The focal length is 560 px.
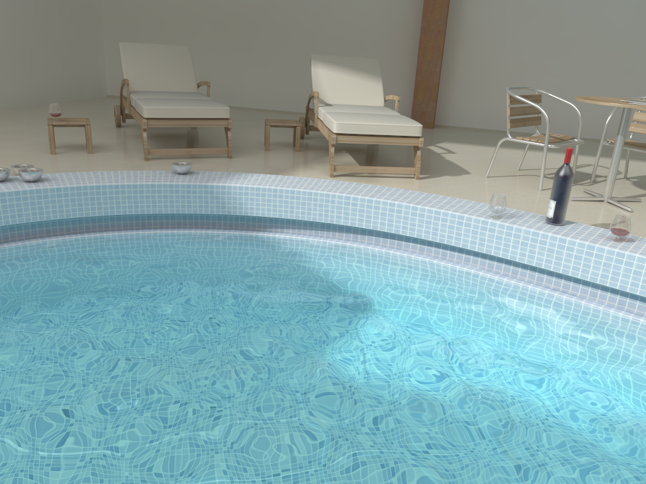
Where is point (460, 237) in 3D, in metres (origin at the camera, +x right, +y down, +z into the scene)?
(0.82, -0.03, 3.33)

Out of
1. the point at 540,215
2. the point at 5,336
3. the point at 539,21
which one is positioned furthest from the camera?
the point at 539,21

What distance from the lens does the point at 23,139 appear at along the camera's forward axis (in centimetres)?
504

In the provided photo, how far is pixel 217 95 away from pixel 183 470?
715cm

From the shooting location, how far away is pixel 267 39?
7737 mm

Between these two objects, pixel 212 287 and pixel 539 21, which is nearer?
pixel 212 287

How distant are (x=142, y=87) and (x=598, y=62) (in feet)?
17.6

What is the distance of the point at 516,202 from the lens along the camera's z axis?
12.9 feet

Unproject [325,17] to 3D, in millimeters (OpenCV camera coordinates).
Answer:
(38, -2998, 7459)

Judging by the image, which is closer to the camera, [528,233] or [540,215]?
[528,233]

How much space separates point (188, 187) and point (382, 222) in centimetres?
127

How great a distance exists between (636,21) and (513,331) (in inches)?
226

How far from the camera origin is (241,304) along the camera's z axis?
9.08 feet

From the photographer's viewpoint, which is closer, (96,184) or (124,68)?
(96,184)

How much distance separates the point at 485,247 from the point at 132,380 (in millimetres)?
2086

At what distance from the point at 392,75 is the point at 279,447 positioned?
21.2 feet

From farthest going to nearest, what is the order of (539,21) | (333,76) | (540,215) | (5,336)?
1. (539,21)
2. (333,76)
3. (540,215)
4. (5,336)

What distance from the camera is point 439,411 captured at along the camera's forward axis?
2.04 m

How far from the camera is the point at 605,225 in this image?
3.52m

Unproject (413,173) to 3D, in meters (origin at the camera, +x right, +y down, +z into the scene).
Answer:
(0.72, -0.54, 4.44)

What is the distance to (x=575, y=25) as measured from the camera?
680cm

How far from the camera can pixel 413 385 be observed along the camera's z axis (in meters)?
2.19

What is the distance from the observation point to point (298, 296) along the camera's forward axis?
114 inches
